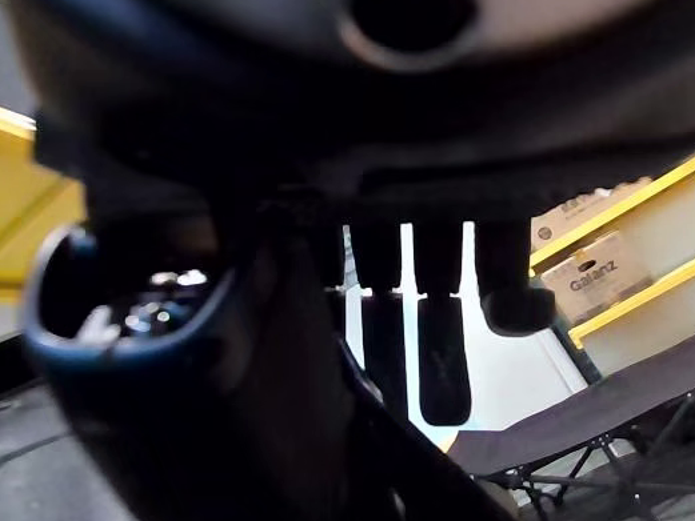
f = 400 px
Q: Let me know the depth of the spot at <451, 463>. In cm, please.
A: That's 6.5 cm.
Q: Work out how far the spot at <595, 160> is from the camera's viewpoint. In cm, please.
A: About 5.4 cm.
Q: how far away is the spot at <618, 183> from the camera in this shot
In cm, please.
A: Its depth is about 5.9 cm.
Q: Check whether the distance from the camera to the spot at <446, 209> exceeds 4 cm.
A: Yes.
Q: Tell me how far into the scene the spot at <43, 259> sits, measured from the camera. In cm, please.
A: About 5.9 cm from the camera.
Q: From where this photo was taken, how far away is the spot at <272, 395>, in cm?
A: 5.5 cm from the camera.
